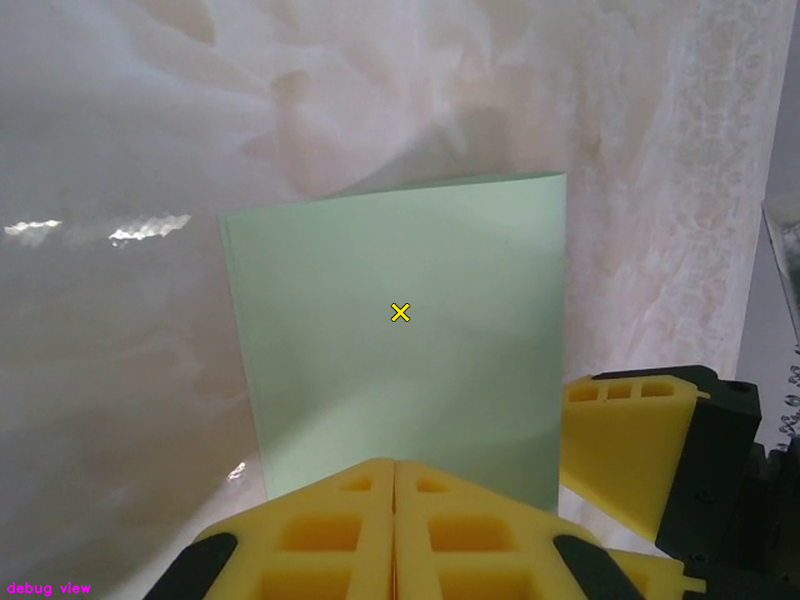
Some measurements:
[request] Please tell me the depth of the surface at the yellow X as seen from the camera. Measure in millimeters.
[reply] About 102 mm
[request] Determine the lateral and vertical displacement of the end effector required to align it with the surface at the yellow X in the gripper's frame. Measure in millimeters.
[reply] 1 mm to the right and 25 mm up
